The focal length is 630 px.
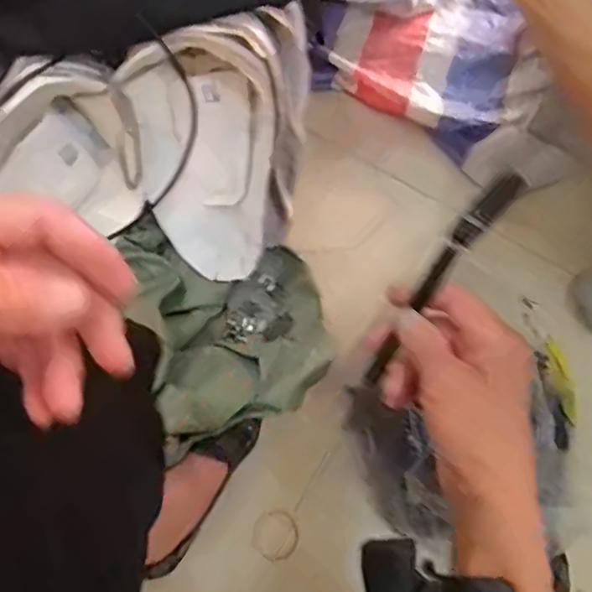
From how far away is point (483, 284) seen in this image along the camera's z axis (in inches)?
33.92

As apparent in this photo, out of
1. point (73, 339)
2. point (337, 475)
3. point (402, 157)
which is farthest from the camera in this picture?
point (402, 157)

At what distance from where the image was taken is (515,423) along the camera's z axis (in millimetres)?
299

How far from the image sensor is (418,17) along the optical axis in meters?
0.858

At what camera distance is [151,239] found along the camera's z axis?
0.731 meters

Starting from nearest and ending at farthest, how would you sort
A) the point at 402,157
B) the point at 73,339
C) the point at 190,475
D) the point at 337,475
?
the point at 73,339, the point at 190,475, the point at 337,475, the point at 402,157

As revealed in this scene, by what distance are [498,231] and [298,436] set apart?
1.293ft

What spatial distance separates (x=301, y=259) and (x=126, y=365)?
1.705ft

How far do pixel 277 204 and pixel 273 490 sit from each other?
321 millimetres

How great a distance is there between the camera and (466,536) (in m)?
0.299

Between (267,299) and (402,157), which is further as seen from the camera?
(402,157)

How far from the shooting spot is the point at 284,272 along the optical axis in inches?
29.85

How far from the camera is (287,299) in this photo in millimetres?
753

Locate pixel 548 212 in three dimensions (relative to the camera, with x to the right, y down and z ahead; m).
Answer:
(0.328, -0.108, 0.812)

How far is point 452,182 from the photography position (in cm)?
82.7

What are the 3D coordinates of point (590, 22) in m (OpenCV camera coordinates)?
(0.221, -0.205, 0.470)

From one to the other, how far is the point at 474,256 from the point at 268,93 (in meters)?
0.390

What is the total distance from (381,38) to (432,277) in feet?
1.979

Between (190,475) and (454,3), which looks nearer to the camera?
(190,475)

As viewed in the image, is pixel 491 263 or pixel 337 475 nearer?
pixel 337 475

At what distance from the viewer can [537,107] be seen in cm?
81.3

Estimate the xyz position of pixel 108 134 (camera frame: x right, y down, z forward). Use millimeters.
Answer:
(-211, -182, 705)

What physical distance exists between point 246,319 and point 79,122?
1.029ft
